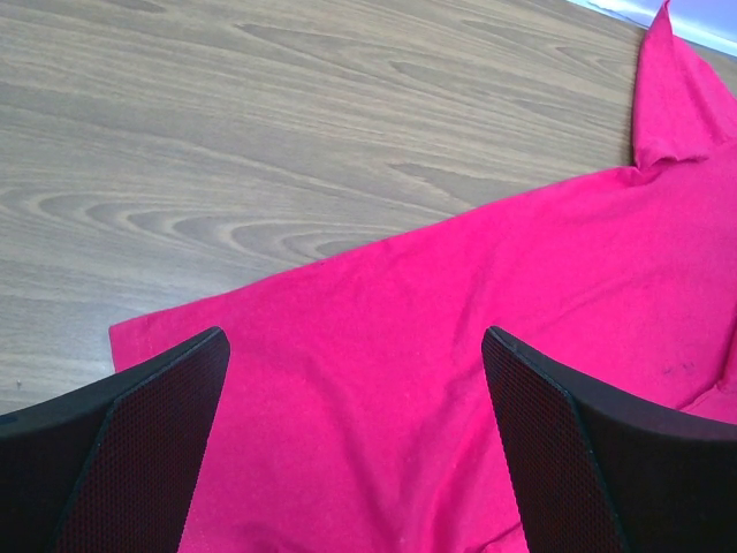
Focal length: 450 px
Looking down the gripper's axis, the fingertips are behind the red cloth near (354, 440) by 22mm.
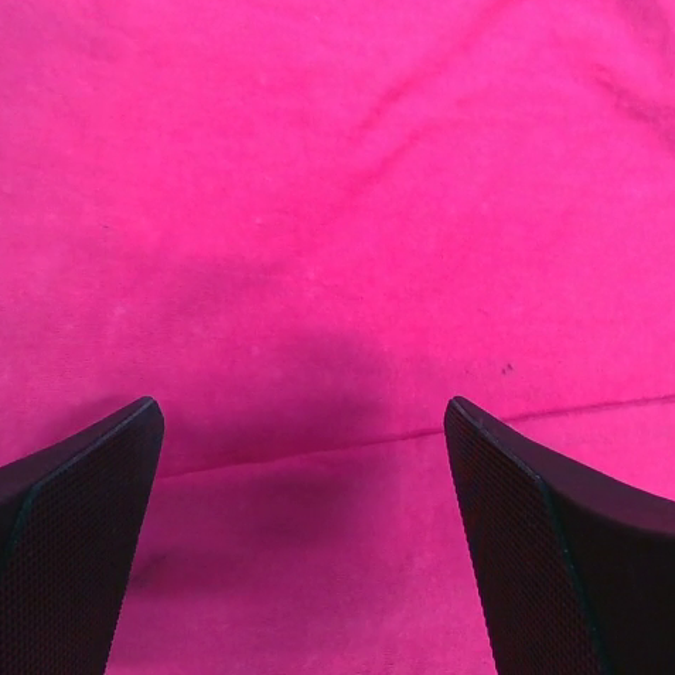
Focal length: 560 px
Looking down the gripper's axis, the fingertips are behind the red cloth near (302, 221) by 61mm.
